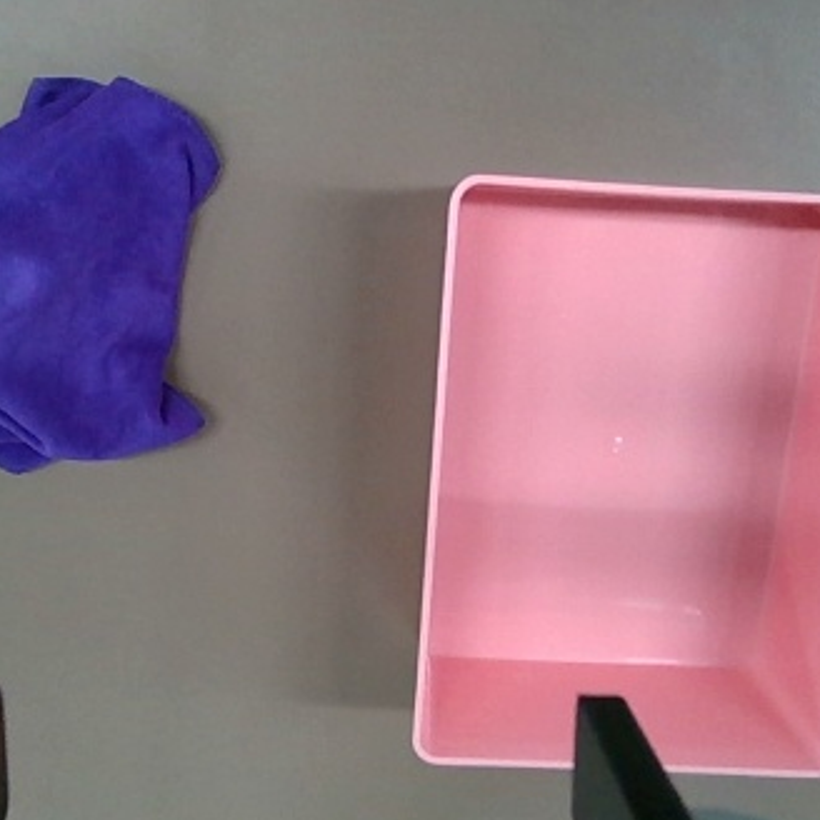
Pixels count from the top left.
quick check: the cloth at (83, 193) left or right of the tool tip Left.
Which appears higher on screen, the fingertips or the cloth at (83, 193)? The cloth at (83, 193).
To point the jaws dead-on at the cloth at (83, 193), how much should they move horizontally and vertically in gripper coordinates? Left 143 millimeters, up 109 millimeters.
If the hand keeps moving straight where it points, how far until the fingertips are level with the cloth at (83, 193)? About 398 millimeters.
